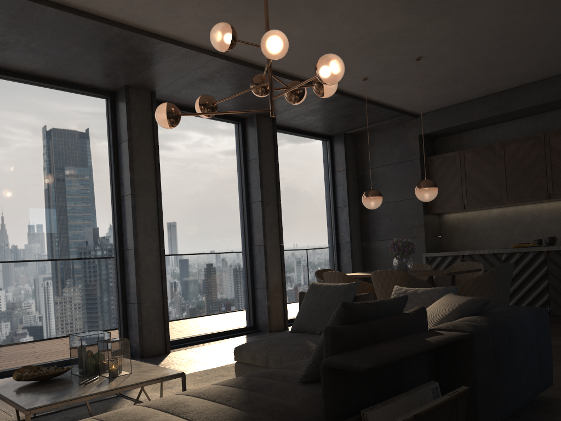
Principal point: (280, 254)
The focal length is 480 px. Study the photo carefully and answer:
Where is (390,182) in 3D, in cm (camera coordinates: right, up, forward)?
(177, 116, 774)

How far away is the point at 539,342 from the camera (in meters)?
2.99

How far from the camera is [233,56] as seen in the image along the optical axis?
15.9ft

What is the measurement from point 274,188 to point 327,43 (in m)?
2.49

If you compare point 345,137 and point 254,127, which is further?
point 345,137

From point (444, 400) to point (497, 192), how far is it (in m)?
5.39

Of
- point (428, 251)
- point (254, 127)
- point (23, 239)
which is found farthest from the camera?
point (428, 251)

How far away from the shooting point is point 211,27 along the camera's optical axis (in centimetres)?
424

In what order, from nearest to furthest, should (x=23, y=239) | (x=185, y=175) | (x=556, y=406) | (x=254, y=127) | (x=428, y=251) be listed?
(x=556, y=406)
(x=23, y=239)
(x=185, y=175)
(x=254, y=127)
(x=428, y=251)

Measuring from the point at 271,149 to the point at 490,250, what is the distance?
10.9ft

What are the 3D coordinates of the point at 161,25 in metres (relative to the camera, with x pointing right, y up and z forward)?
(-1.02, 1.97, 4.15)

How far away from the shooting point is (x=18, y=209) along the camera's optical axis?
479 cm

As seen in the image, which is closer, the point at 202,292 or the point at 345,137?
the point at 202,292

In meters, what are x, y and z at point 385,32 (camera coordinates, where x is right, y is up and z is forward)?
(0.99, 2.08, 4.53)

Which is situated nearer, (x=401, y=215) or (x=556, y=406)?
(x=556, y=406)

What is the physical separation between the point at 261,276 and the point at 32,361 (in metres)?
2.99

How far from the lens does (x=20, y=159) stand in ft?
15.8

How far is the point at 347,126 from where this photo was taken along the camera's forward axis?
7.57m

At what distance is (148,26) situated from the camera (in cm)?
416

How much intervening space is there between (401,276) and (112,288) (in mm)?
3150

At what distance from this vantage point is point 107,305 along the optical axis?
211 inches

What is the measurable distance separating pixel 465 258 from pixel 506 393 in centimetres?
450

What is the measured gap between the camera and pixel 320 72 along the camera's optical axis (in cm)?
304
